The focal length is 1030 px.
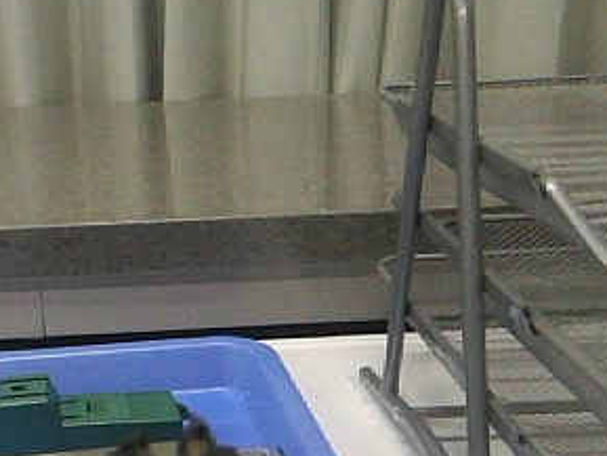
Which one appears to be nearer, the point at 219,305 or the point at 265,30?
the point at 219,305

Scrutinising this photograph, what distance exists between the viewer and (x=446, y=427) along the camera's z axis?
2.017 ft

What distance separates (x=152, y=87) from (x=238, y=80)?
11.1 centimetres

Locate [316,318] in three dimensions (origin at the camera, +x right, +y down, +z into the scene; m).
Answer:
(0.009, 0.068, 0.782)

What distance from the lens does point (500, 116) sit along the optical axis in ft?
2.262

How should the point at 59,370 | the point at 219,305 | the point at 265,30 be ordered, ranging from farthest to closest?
the point at 265,30, the point at 219,305, the point at 59,370

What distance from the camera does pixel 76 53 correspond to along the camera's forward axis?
1312mm

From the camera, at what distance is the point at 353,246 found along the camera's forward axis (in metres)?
0.766

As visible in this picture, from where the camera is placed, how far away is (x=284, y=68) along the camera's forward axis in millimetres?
1328

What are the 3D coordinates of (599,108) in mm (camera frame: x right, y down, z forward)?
(189, -76, 706)

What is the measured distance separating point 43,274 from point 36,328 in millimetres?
45

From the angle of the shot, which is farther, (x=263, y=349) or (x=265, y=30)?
(x=265, y=30)

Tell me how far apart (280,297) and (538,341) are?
0.354 meters

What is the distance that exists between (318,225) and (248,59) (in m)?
0.606

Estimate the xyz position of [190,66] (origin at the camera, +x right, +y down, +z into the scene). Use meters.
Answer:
(-0.145, -0.207, 1.319)

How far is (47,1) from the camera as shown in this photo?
127.2 centimetres

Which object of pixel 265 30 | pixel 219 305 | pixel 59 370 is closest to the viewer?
pixel 59 370

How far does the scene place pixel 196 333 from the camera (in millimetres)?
770

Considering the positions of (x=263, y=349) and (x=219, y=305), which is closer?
(x=263, y=349)

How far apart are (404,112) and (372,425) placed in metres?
0.190

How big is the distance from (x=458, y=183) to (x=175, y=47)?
2.864 feet

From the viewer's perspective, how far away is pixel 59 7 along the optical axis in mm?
1292

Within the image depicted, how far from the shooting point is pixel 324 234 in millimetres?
759
